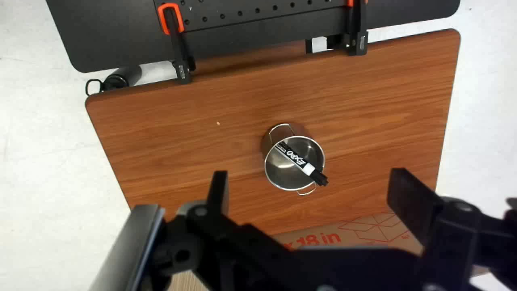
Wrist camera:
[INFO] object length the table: 0.598 metres
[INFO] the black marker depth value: 0.472 metres
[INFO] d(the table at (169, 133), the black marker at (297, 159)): 0.212 metres
